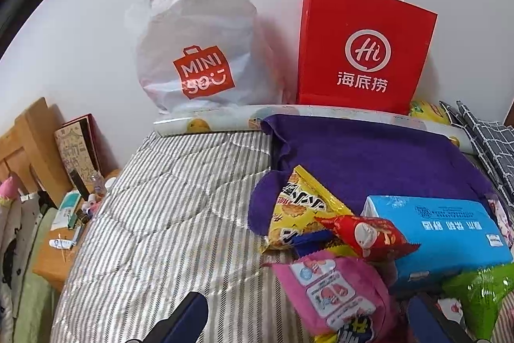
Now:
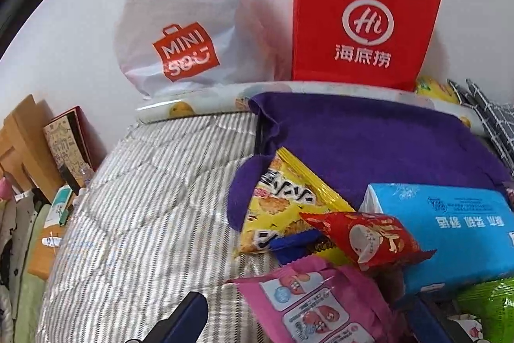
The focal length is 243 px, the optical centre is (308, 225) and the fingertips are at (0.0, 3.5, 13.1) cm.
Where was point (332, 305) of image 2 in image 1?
[342, 284]
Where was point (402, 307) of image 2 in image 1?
[398, 294]
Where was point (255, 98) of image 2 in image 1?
[267, 120]
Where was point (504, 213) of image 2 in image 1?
[482, 219]
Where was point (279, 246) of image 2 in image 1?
[299, 241]
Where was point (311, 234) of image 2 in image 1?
[323, 234]
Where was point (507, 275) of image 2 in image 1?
[484, 268]
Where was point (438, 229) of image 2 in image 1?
[423, 231]
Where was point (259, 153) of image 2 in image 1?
[273, 169]
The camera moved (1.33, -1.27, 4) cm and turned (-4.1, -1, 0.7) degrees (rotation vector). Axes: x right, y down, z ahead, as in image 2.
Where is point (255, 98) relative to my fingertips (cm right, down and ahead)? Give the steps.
In image 1: (267, 120)
Lens distortion: too large to triangulate
Depth by eye ≈ 28.1 cm
Right of the camera ≈ -7.0 cm
Down from the camera ≈ -16.6 cm
Offset = (right, down, depth) - fingertips = (-7.0, -16.6, 28.1) - (0.0, 3.5, 13.1) = (-7.0, -20.1, 15.0) cm
Would closing now pinch that exact spot? no
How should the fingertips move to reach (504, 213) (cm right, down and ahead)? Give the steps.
In image 1: (482, 219)
Lens distortion: too large to triangulate
Depth by eye ≈ 16.5 cm
Right of the camera ≈ 17.6 cm
Down from the camera ≈ -1.1 cm
Offset = (right, down, depth) - fingertips = (17.6, -1.1, 16.5) - (0.0, 3.5, 13.1) = (17.6, -4.6, 3.4) cm
Would closing now pinch that exact spot? no
